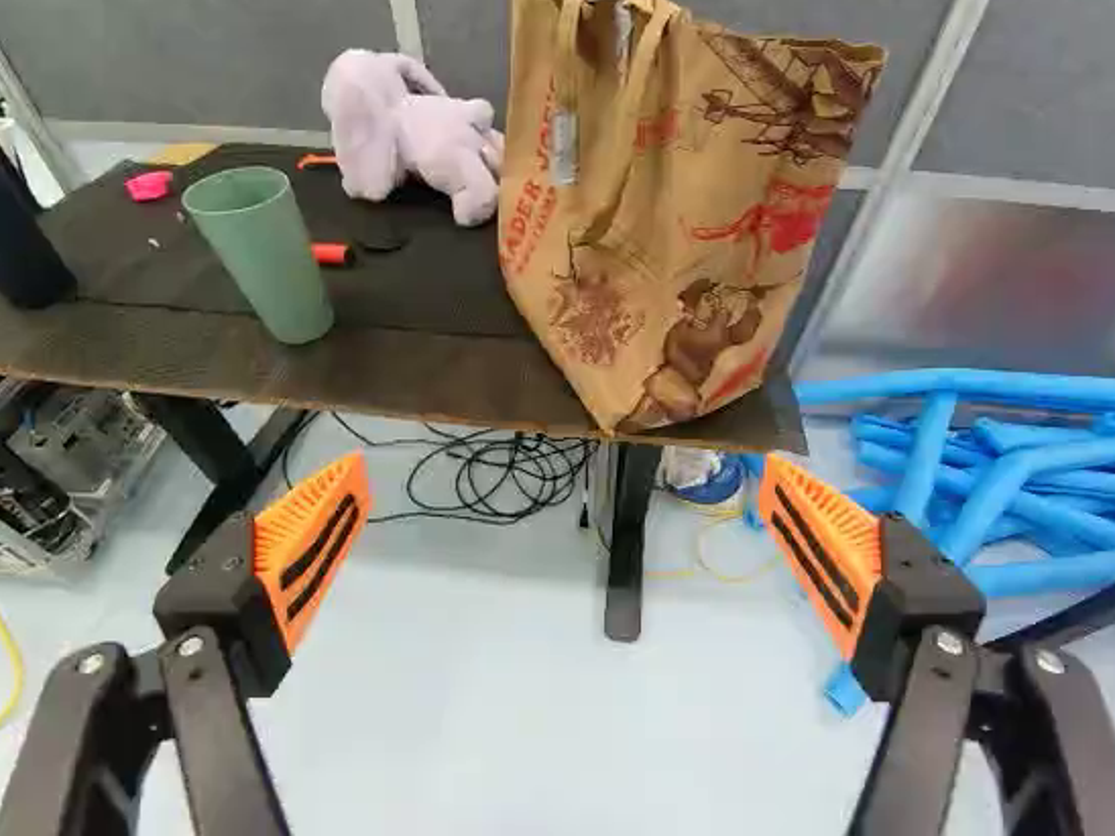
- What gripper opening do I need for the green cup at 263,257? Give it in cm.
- 8.4 cm, roughly.
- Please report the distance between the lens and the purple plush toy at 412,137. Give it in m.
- The camera is 0.683 m from the purple plush toy at 412,137.
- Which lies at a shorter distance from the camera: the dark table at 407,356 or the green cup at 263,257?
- Closer: the green cup
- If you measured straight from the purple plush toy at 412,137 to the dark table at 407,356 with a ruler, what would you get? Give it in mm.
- It's about 351 mm.
